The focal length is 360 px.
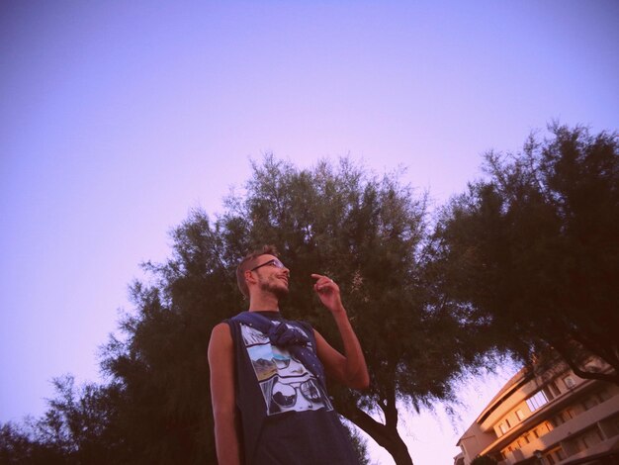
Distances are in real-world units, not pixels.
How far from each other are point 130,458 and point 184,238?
9685 millimetres

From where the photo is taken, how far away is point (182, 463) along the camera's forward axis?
13766mm

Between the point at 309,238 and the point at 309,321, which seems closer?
the point at 309,321

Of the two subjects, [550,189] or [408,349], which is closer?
[408,349]

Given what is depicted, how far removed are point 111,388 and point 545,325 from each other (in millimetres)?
17558

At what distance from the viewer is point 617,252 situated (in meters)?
11.4

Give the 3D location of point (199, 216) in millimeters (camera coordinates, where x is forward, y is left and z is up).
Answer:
(14078, 4320, 639)

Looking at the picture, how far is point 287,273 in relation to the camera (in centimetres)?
339

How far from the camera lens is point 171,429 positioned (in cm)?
1388

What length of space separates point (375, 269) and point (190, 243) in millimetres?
6846

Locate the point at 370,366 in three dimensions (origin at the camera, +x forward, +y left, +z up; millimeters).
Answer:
(11000, -1862, -4102)

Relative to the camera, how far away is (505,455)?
153 ft

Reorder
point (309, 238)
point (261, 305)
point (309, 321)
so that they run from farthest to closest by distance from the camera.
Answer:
1. point (309, 238)
2. point (309, 321)
3. point (261, 305)

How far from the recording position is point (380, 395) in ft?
38.1

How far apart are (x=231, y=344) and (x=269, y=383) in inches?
13.8

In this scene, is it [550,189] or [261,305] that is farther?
[550,189]

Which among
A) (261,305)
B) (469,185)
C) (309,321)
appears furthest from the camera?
(469,185)

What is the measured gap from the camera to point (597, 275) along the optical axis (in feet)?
38.2

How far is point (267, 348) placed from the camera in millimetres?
2422

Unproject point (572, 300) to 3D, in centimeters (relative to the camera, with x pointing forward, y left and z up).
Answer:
(1245, -909, -235)

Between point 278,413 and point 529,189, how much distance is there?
48.0 feet

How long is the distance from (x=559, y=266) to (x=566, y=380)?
33.6m

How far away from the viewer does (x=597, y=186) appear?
40.9 feet
